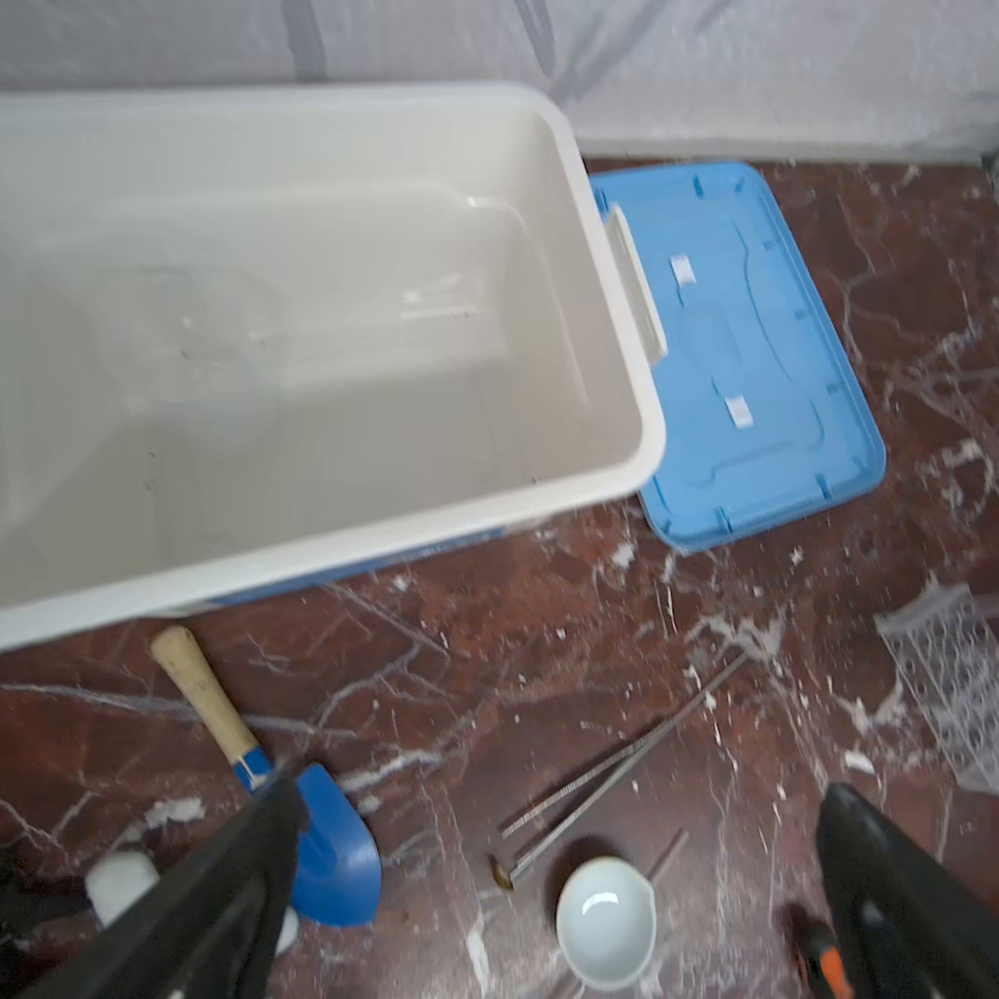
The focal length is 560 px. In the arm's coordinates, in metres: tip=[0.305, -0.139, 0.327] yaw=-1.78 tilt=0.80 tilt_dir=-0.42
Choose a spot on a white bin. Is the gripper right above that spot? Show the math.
White bin: pixel (229, 341)
Where the gripper would land: (452, 726)
Offset right in the picture ~ -0.176 m
Offset up in the picture ~ 0.251 m
Picture right, in the arm's axes = (cos(yaw), sin(yaw)) = (cos(-1.78), sin(-1.78)) = (-0.208, -0.978)
Picture up, in the arm's axes = (-sin(yaw), cos(yaw)) = (0.978, -0.208)
Move = offset right * picture right + offset up * picture up = -0.176 * (-0.208, -0.978) + 0.251 * (0.978, -0.208) = (0.282, 0.120) m
New position = tip + move = (0.305, -0.139) + (0.282, 0.120) = (0.587, -0.019) m
Length of the move = sqrt(0.282**2 + 0.120**2) = 0.306 m
Lined up (within 0.02 m)? 0.306 >= 0.02, so no
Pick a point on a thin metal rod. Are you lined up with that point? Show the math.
Thin metal rod: pixel (512, 876)
Where the gripper would land: (452, 726)
Offset right in the picture ~ 0.044 m
Offset up in the picture ~ -0.089 m
Picture right, in the arm's axes = (cos(yaw), sin(yaw)) = (cos(-1.78), sin(-1.78)) = (-0.208, -0.978)
Picture up, in the arm's axes = (-sin(yaw), cos(yaw)) = (0.978, -0.208)
Move = offset right * picture right + offset up * picture up = 0.044 * (-0.208, -0.978) + (-0.089) * (0.978, -0.208) = (-0.096, -0.025) m
New position = tip + move = (0.305, -0.139) + (-0.096, -0.025) = (0.209, -0.164) m
Length of the move = sqrt((-0.096)**2 + (-0.025)**2) = 0.099 m
Lined up (within 0.02 m)? 0.099 >= 0.02, so no
